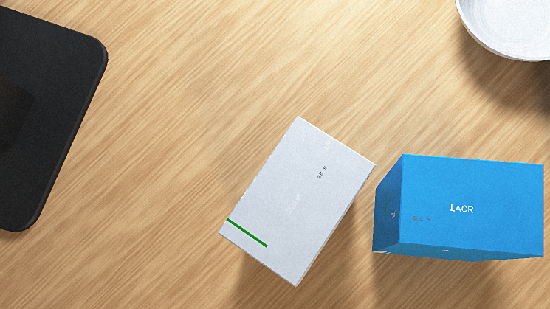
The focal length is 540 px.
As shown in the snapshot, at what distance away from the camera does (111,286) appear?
522 millimetres

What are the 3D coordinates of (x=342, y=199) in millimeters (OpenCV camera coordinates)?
(45, 30, 358)

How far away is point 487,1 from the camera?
556mm

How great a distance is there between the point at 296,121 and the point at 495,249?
0.156 m

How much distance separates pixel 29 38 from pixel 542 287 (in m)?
0.571

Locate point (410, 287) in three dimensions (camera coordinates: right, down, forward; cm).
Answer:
(12.6, 12.5, 50.4)

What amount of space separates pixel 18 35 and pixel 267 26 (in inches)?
10.58

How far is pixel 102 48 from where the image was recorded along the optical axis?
56.6 centimetres

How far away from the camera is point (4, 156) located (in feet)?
1.795

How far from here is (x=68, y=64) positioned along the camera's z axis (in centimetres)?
56.5

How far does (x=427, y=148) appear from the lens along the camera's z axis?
53.2 centimetres

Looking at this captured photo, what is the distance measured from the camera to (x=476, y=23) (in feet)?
1.796

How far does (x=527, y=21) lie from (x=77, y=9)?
1.549 ft

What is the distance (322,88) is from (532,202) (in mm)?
247

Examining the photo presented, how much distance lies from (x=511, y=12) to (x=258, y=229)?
1.214 ft

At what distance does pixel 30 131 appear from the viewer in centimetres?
55.1

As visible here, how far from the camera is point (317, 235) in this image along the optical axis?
0.354 metres

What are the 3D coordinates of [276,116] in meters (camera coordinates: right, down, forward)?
(0.001, -0.038, 0.548)
